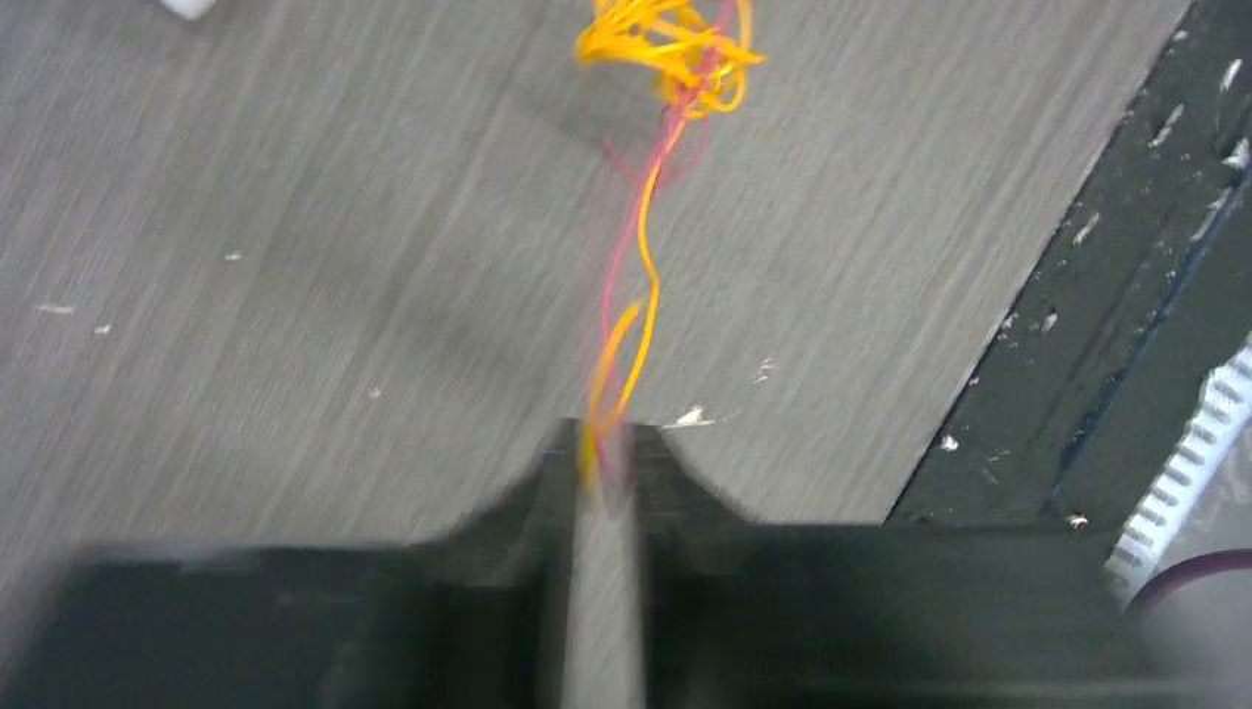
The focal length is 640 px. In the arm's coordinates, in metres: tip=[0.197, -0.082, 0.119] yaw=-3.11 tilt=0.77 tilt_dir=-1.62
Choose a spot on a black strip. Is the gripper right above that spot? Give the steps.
Black strip: pixel (1149, 232)
Going straight down, the gripper lands at: (596, 373)
Error right in the picture ~ 0.241 m
Error up in the picture ~ 0.058 m
Picture right, in the arm's axes = (cos(yaw), sin(yaw)) = (cos(-3.11), sin(-3.11)) = (-1.000, -0.032)
Picture up, in the arm's axes = (-sin(yaw), cos(yaw)) = (0.032, -1.000)
Move = error right * picture right + error up * picture up = 0.241 * (-1.000, -0.032) + 0.058 * (0.032, -1.000) = (-0.239, -0.066) m
Target = tip + move = (0.197, -0.082) + (-0.239, -0.066) = (-0.042, -0.148) m
Distance to move = sqrt((-0.239)**2 + (-0.066)**2) = 0.248 m
Lined up (within 0.02 m)? 0.248 >= 0.02, so no
